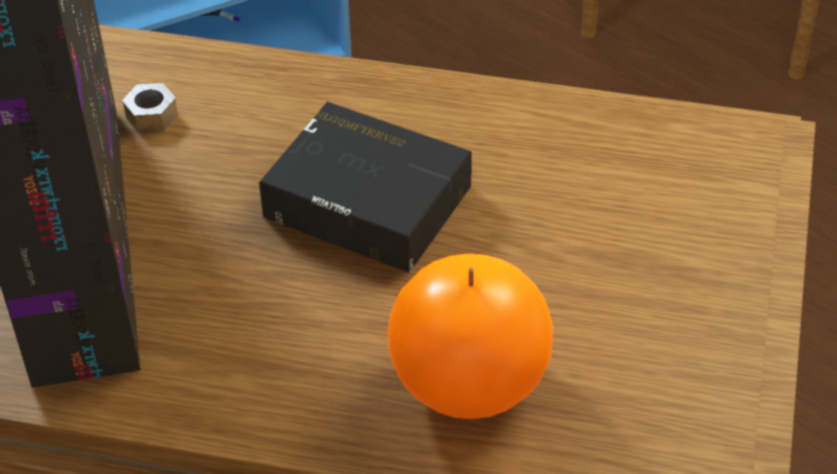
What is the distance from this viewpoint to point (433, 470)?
0.74 m

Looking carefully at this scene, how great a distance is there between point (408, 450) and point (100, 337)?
15.6 centimetres

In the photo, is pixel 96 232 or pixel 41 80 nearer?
pixel 41 80

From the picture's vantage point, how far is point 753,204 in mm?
855

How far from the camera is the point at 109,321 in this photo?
0.75 metres

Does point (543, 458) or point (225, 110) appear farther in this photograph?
point (225, 110)

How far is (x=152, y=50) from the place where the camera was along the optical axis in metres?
0.95

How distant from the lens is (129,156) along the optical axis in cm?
88.9

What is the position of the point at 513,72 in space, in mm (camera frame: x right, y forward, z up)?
(170, 2858, 294)

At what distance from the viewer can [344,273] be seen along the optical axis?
82.6 cm

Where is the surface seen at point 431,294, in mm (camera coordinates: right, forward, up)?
(6, 724, -26)

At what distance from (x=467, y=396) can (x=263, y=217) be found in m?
0.19

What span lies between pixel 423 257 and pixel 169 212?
0.14 meters

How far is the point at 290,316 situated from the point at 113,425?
0.10 metres

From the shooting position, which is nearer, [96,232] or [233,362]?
[96,232]

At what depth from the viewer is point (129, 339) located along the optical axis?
764 mm

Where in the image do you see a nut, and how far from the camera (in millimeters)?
(150, 100), 913 millimeters

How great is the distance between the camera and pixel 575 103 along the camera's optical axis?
0.91 m
